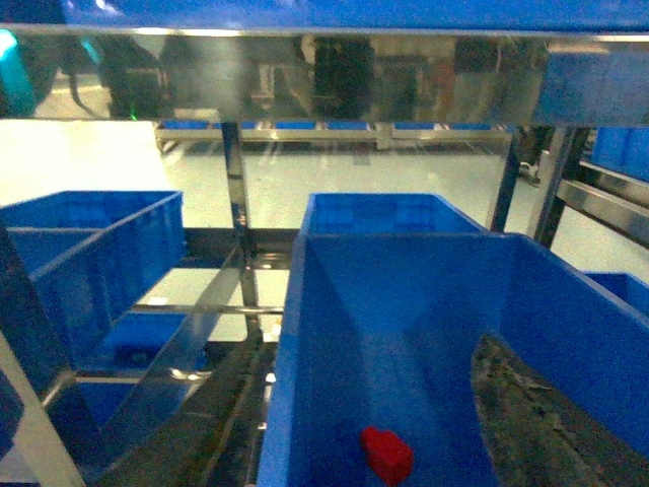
> tool tip to the red block, in tool frame
(A) 0.047 m right, 0.306 m up, 0.172 m forward
(B) 0.047 m right, 0.306 m down, 0.172 m forward
(C) 0.047 m left, 0.306 m down, 0.172 m forward
(D) 0.047 m left, 0.306 m up, 0.172 m forward
B
